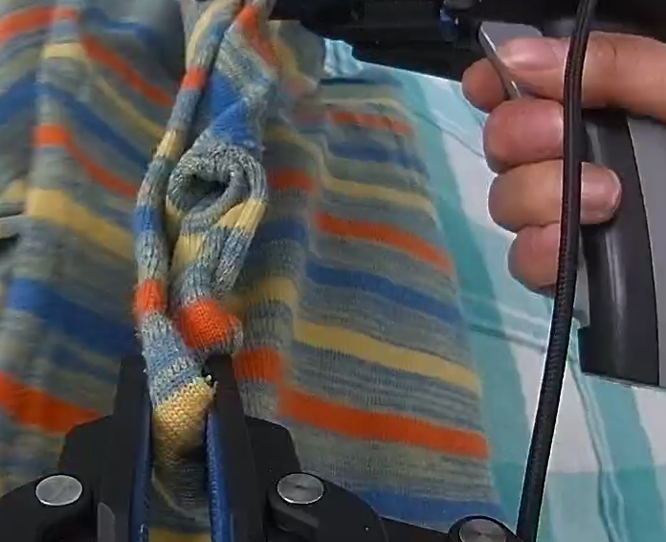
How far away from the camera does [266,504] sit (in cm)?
8.0

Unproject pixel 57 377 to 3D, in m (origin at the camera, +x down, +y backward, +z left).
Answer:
(0.028, -0.132, 0.066)

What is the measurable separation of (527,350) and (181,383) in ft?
0.860

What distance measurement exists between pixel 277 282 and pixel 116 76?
99 mm

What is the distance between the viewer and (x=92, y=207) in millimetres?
157

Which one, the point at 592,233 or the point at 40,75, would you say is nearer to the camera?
the point at 592,233

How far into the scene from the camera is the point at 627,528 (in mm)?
314

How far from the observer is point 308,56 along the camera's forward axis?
22.2cm

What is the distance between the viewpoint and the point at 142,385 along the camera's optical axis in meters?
0.106

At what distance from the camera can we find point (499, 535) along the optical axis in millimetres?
76

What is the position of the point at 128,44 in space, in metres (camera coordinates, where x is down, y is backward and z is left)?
(-0.091, -0.212, 0.079)

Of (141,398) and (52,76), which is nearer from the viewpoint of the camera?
(141,398)

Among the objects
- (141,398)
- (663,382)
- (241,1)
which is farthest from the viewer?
(241,1)

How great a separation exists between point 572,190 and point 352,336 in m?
0.099

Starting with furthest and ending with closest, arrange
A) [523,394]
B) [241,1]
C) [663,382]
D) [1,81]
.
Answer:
1. [523,394]
2. [241,1]
3. [1,81]
4. [663,382]

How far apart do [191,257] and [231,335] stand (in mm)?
22

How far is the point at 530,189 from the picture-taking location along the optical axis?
5.90 inches

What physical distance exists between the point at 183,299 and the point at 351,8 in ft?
0.462

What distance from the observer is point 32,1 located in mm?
198

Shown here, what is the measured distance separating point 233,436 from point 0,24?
7.37 inches

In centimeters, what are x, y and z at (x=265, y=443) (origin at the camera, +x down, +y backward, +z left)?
(2.9, -9.4, 1.0)

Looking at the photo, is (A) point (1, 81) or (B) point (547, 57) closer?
(B) point (547, 57)

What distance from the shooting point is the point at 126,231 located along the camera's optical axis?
16.0 cm
